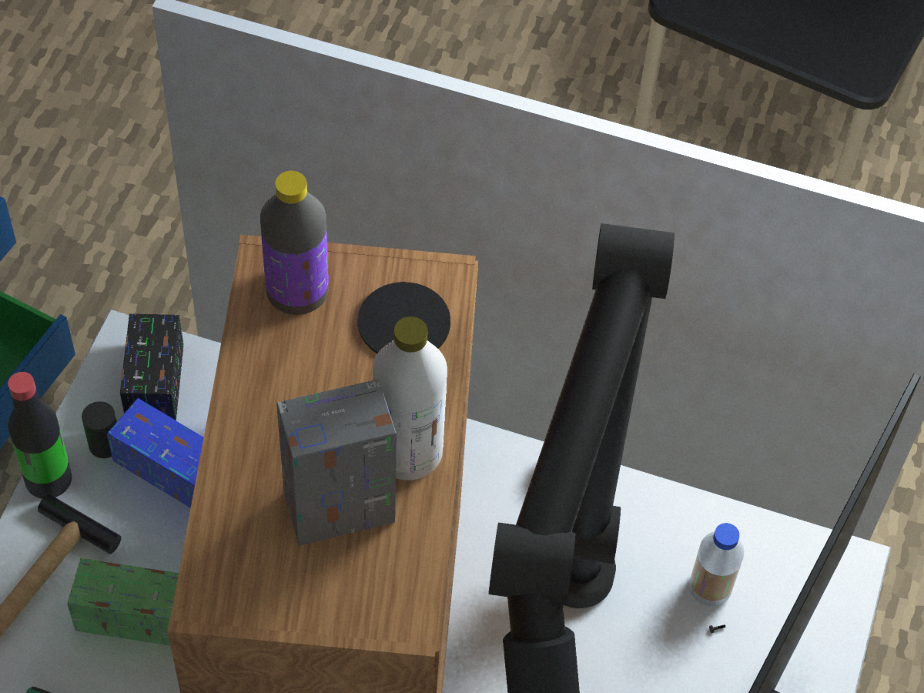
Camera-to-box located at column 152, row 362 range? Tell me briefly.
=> Depth: 2.53 metres.
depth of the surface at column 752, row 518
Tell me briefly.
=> Close to 2.52 metres.
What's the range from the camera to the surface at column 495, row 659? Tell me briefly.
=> 2.40 metres.
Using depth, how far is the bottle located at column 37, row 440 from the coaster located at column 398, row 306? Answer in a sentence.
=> I get 0.60 metres.
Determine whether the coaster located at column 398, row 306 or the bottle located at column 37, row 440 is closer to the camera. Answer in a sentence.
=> The coaster is nearer the lens.
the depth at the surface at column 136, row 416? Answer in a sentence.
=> The depth is 2.49 metres.
